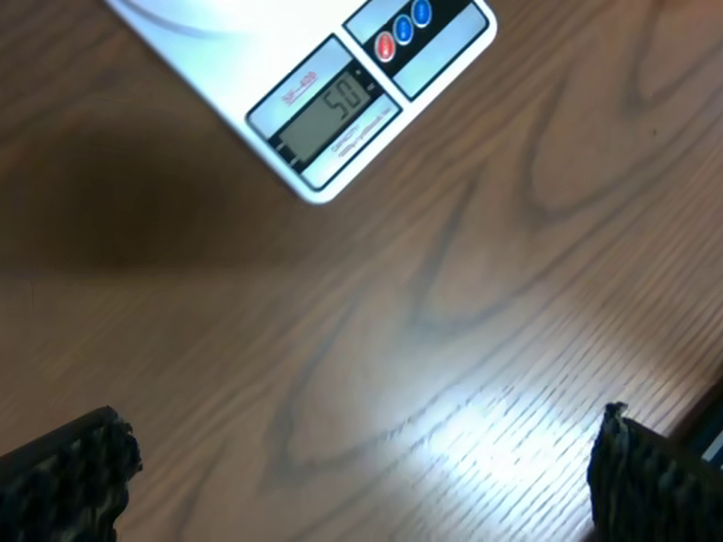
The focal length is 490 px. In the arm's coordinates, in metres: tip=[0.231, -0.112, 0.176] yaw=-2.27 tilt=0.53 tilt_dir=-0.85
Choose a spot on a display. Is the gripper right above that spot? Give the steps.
Display: pixel (335, 107)
Where the gripper would land: (336, 352)
Offset right in the image ≈ -0.003 m
Offset up in the image ≈ 0.133 m
Image right, in the arm's axes = (cos(yaw), sin(yaw)) = (cos(-2.27), sin(-2.27)) = (-0.644, -0.765)
Image up, in the arm's axes = (-sin(yaw), cos(yaw)) = (0.765, -0.644)
Move = offset right × image right + offset up × image up = -0.003 × (-0.644, -0.765) + 0.133 × (0.765, -0.644) = (0.104, -0.083) m
Target = tip + move = (0.231, -0.112) + (0.104, -0.083) = (0.335, -0.195) m
Distance to move = √(0.104² + (-0.083)²) = 0.133 m
Lined up (within 0.02 m)? 0.133 ≥ 0.02, so no
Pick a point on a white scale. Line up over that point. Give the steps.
White scale: pixel (318, 73)
Where the gripper would land: (336, 352)
Offset right in the image ≈ -0.013 m
Offset up in the image ≈ 0.150 m
Image right, in the arm's axes = (cos(yaw), sin(yaw)) = (cos(-2.27), sin(-2.27)) = (-0.644, -0.765)
Image up, in the arm's axes = (-sin(yaw), cos(yaw)) = (0.765, -0.644)
Move = offset right × image right + offset up × image up = -0.013 × (-0.644, -0.765) + 0.150 × (0.765, -0.644) = (0.123, -0.087) m
Target = tip + move = (0.231, -0.112) + (0.123, -0.087) = (0.354, -0.199) m
Distance to move = √(0.123² + (-0.087)²) = 0.151 m
Already lined up (within 0.02 m)? 0.151 ≥ 0.02, so no
